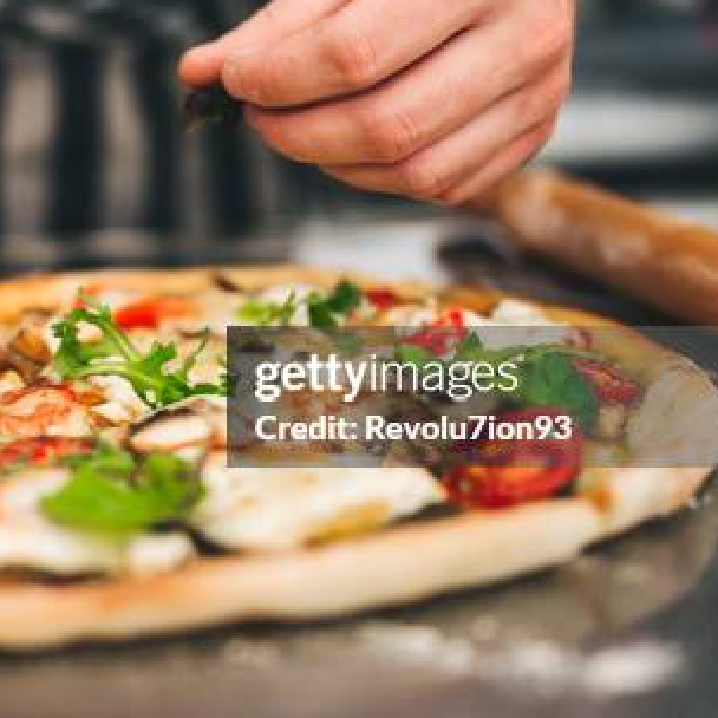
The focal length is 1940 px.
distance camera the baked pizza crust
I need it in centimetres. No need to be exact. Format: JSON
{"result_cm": 47}
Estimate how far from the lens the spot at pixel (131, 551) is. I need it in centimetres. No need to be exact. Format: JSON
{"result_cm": 49}
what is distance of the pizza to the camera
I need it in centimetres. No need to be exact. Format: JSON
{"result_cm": 52}
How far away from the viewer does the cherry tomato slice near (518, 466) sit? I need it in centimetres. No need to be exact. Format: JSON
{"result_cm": 53}
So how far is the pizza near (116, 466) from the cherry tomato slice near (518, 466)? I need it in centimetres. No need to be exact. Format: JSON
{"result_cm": 11}
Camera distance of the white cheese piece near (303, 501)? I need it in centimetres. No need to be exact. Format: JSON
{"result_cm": 51}
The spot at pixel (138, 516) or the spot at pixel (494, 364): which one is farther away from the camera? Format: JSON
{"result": "spot at pixel (494, 364)"}
